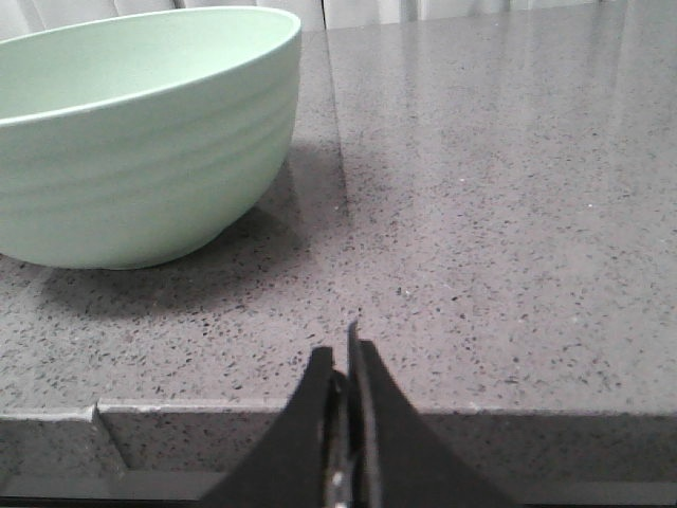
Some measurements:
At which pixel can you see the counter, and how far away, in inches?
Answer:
<508, 212>, 11 inches
